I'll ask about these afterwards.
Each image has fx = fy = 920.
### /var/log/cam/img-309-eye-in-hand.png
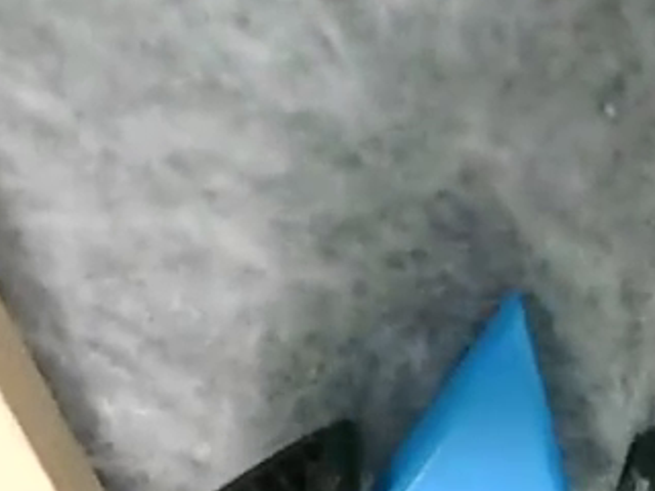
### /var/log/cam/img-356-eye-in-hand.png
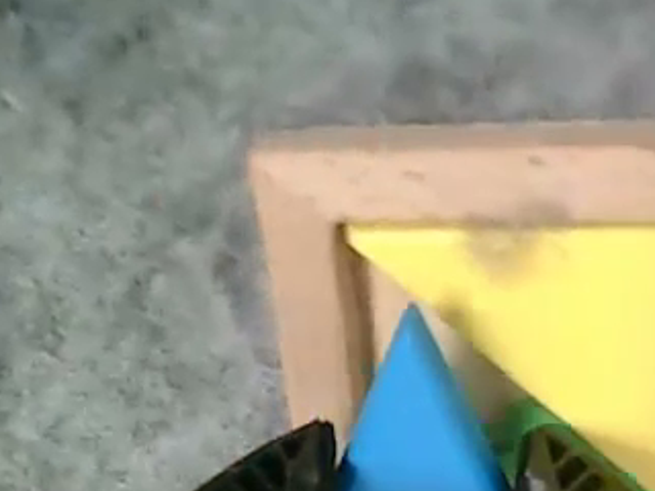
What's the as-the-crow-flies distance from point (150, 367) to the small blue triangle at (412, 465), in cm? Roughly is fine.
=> ~5 cm
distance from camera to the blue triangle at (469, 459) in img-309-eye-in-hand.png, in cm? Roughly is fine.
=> It's roughly 11 cm from the lens.
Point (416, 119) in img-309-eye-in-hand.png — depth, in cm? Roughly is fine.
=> It's about 9 cm away.
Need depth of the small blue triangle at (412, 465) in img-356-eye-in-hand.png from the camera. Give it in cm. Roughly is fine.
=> Approximately 12 cm.
